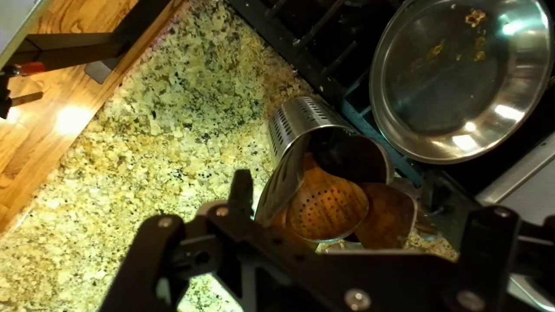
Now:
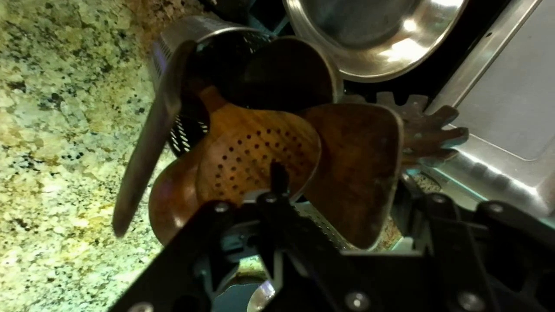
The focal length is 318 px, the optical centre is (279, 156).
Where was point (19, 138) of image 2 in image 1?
[178, 158]
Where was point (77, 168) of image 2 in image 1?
[205, 183]
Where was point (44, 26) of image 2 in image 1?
[213, 92]
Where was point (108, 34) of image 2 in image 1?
[248, 101]
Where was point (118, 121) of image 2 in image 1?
[238, 157]
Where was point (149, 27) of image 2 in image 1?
[274, 100]
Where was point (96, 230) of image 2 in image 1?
hidden
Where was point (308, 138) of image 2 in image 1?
[362, 202]
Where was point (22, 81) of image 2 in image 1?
[191, 123]
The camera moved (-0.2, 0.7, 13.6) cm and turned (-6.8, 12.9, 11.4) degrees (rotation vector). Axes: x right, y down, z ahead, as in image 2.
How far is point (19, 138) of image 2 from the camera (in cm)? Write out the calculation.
Same point in image 1: (178, 158)
Lens distortion: small
Corrected for the turn = (178, 158) rotated by (6.8, -12.9, -11.4) degrees = (90, 148)
Disparity in x = 90 - 19 = 71 px
Pixels from centre = 90 - 279 = -189 px
Depth = (focal length * move right - pixels from centre * move ahead) / disparity = (318 * (-0.2) - (-189) * 13.6) / 71 = (-63.6 - (-2570.4)) / 71 = 2506.8 / 71 = 35.3 cm
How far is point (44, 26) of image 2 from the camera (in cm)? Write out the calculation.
Same point in image 1: (213, 92)
Lens distortion: small
Corrected for the turn = (213, 92) rotated by (6.8, -12.9, -11.4) degrees = (113, 68)
Disparity in x = 113 - 44 = 69 px
Pixels from centre = 113 - 279 = -166 px
Depth = (focal length * move right - pixels from centre * move ahead) / disparity = (318 * (-0.2) - (-166) * 13.6) / 69 = (-63.6 - (-2257.6)) / 69 = 2194 / 69 = 31.8 cm
